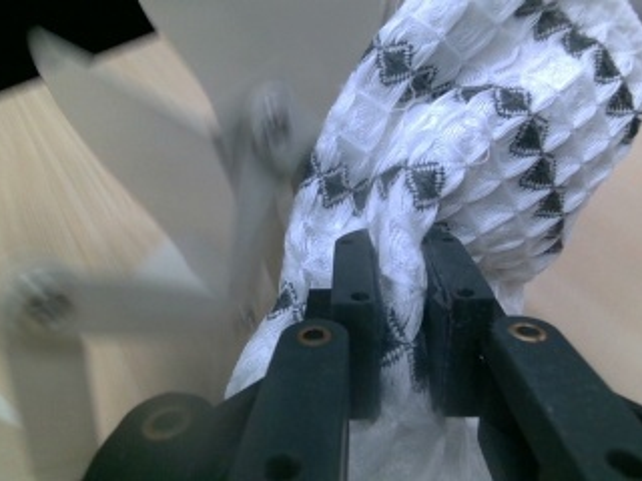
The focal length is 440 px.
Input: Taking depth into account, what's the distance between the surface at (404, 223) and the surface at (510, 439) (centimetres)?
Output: approximately 4.6 centimeters
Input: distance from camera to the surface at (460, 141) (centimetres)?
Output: approximately 9.4 centimeters
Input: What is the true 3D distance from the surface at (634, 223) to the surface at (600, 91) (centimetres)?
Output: approximately 20.2 centimeters
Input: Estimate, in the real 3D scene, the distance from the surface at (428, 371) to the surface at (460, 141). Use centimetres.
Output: approximately 5.0 centimeters
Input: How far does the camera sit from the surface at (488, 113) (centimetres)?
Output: approximately 9.4 centimeters
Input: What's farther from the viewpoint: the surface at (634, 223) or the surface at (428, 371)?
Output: the surface at (634, 223)
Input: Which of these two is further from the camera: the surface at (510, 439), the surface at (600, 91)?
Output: the surface at (600, 91)
